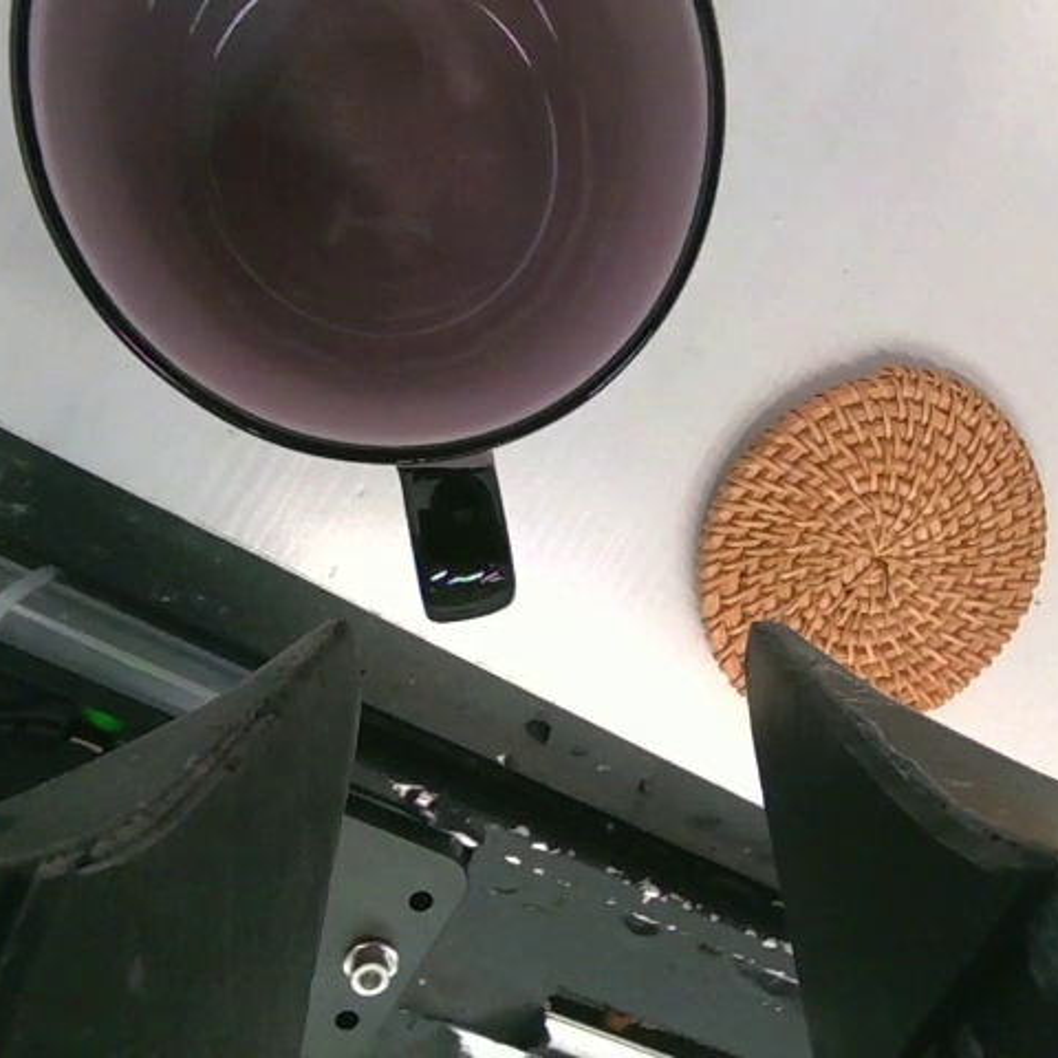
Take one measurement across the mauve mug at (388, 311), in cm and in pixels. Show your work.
Actual size ≈ 7.4 cm
Edge pixels: (98, 311), (668, 311)
Apparent size = 668 − 98 = 570 px
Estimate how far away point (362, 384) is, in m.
0.156
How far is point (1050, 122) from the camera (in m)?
0.232
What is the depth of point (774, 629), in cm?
14.2
